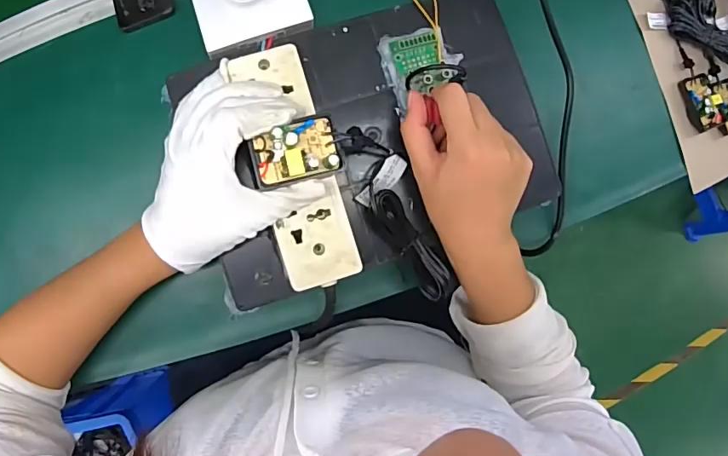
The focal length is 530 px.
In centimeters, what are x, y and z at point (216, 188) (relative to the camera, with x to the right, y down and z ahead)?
(-9.1, -2.4, 31.6)

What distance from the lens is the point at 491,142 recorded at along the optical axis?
33.2 cm

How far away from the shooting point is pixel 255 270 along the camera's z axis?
1.258ft

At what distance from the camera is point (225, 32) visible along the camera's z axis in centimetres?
37.4

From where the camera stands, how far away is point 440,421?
29.2 cm

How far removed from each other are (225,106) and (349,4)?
147 mm

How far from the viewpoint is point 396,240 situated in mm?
381

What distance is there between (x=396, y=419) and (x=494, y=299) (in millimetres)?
139

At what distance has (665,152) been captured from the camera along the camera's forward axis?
0.46 metres

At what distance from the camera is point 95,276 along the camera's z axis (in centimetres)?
33.5

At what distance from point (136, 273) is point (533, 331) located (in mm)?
307

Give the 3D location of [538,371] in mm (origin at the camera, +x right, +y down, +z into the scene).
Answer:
(149, 125, 422)

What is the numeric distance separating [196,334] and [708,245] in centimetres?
158.2

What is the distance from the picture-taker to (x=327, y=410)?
0.982 ft

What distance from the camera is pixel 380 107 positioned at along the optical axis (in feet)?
1.29

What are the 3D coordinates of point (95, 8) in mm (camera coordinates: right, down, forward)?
(-235, -188, 385)
